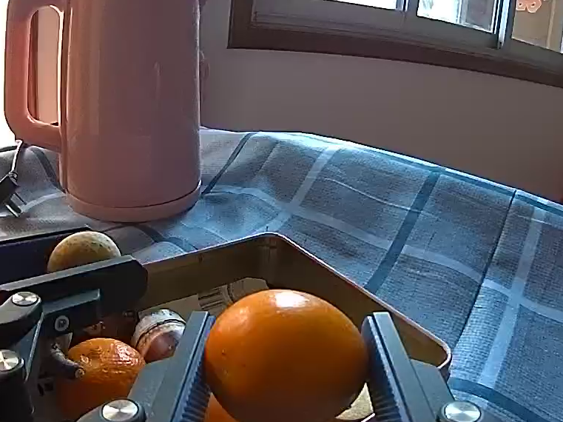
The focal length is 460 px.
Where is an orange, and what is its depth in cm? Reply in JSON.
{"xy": [282, 360], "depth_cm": 9.1}
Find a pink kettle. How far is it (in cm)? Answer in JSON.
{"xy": [126, 132], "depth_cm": 37.1}
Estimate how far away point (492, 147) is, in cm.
171.8
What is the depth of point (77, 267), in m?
0.13
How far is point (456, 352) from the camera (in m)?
0.26
